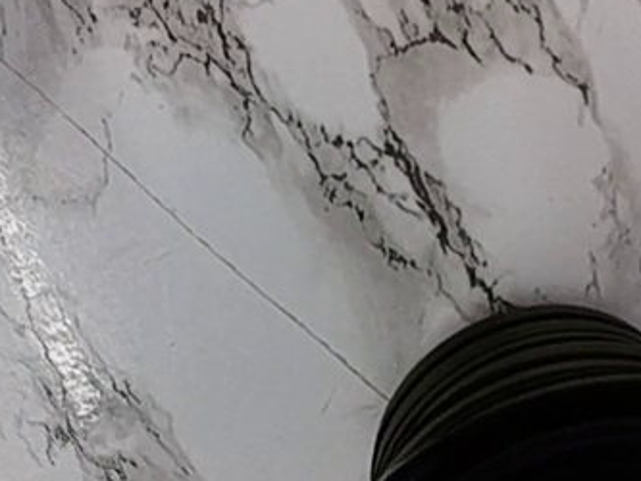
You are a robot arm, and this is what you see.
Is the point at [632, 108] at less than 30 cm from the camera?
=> Yes.
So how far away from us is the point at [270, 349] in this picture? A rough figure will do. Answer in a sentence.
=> The picture puts the point at [270, 349] at a depth of 17 cm.
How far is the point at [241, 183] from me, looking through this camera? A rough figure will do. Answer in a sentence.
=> Measured from the camera, the point at [241, 183] is 16 cm away.
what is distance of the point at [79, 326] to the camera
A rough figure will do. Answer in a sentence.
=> The depth of the point at [79, 326] is 17 cm.
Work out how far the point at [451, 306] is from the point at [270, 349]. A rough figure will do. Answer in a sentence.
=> The point at [270, 349] lies at a distance from the point at [451, 306] of about 5 cm.
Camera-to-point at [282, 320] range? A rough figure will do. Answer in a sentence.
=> The point at [282, 320] lies at roughly 17 cm from the camera.
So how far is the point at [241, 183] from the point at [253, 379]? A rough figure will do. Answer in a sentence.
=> The 3D distance between the point at [241, 183] and the point at [253, 379] comes to 5 cm.
